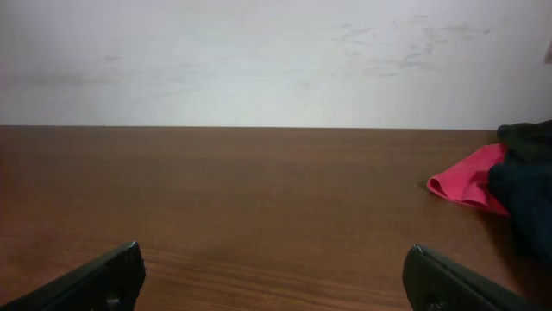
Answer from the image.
The depth gap between the spot at (97, 216) and the farther spot at (270, 126) is 252 mm.
Weighing the spot at (178, 32) against the spot at (63, 274) for camera distance, the nearer is the spot at (63, 274).
The nearer to the camera, of the spot at (191, 291) and the spot at (266, 14), is the spot at (191, 291).
Between the spot at (63, 274) and the spot at (97, 216), the distance is 105 mm.
The image puts the spot at (129, 199) at a depth of 452 mm.
